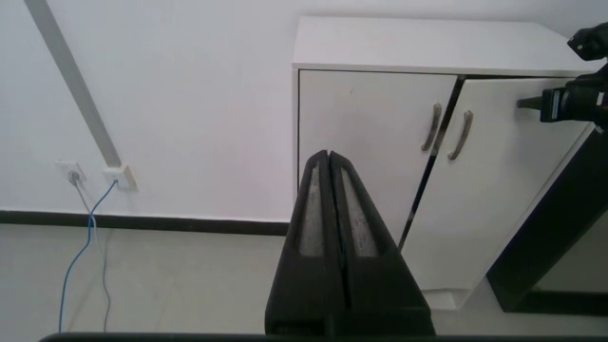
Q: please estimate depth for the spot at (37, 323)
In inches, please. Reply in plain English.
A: The z-distance from the camera to the spot at (37, 323) is 39.9 inches.
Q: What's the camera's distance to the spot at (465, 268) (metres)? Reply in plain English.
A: In camera coordinates, the spot at (465, 268) has a depth of 0.877 metres.
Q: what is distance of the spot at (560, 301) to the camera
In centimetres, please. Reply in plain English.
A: Looking through the camera, the spot at (560, 301) is about 106.6 centimetres away.
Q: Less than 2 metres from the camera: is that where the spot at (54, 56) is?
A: Yes.
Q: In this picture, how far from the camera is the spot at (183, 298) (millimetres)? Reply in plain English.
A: The spot at (183, 298) sits 1072 millimetres from the camera.
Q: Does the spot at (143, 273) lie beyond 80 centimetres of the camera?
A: Yes.
